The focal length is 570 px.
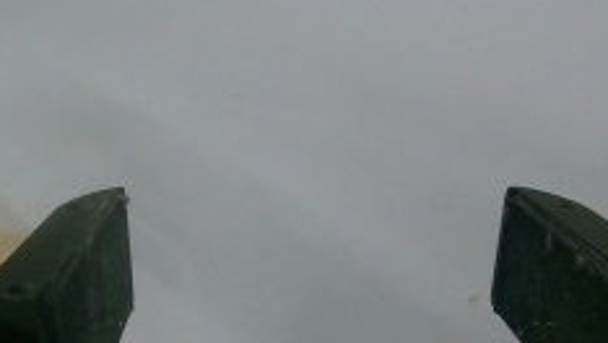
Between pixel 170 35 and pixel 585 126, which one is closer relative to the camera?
pixel 585 126

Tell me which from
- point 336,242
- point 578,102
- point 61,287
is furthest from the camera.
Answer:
point 578,102

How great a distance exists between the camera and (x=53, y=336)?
66 millimetres

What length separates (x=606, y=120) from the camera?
0.201 metres

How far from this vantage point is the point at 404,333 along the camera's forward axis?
0.537 feet

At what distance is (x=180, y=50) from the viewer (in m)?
0.254

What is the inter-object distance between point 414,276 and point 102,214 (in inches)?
4.38

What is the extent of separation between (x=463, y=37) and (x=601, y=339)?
18.0 centimetres

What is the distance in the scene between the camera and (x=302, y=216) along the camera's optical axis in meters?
0.192

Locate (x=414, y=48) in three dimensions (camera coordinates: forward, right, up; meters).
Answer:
(0.236, 0.045, 0.050)

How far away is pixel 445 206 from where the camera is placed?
7.42 inches

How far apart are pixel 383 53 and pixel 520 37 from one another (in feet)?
0.177

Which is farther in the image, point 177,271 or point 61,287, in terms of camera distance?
point 177,271

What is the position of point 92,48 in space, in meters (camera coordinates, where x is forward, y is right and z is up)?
(0.265, -0.101, 0.058)

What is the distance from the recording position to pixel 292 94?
8.99 inches

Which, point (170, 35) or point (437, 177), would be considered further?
point (170, 35)

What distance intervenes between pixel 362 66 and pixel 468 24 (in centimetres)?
4.8

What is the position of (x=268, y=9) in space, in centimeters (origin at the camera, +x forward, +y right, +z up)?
(26.4, -1.7, 7.5)

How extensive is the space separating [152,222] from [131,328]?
4.0cm

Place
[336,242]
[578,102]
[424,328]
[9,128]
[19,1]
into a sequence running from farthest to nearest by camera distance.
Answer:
1. [19,1]
2. [9,128]
3. [578,102]
4. [336,242]
5. [424,328]

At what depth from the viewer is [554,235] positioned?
3.33 inches

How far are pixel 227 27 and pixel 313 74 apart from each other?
5.3 cm

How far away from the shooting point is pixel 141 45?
260mm
